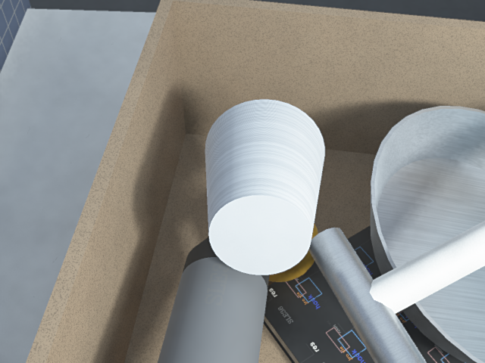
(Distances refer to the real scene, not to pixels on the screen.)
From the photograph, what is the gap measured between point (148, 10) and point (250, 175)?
6.685 feet

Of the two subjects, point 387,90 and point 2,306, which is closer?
point 2,306

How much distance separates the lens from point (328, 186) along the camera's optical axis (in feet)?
1.954

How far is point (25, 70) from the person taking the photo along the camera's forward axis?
0.700 meters

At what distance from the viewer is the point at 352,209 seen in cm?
57.8

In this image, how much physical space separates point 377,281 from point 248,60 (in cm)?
25.4

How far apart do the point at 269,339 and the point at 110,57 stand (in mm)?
401

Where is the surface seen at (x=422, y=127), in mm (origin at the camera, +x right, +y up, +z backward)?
(152, 46, -503)

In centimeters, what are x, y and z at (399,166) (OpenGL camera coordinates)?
(13.4, 1.3, -50.7)

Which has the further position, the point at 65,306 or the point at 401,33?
the point at 401,33

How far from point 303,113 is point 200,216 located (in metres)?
0.186

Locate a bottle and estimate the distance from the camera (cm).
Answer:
(215, 312), 36.7 cm

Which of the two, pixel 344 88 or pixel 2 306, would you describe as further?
pixel 344 88

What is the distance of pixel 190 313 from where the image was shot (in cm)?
37.0

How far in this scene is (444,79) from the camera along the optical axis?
20.92 inches

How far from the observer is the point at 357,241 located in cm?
53.6

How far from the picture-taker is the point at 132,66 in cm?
70.6

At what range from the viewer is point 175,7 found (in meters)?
0.511
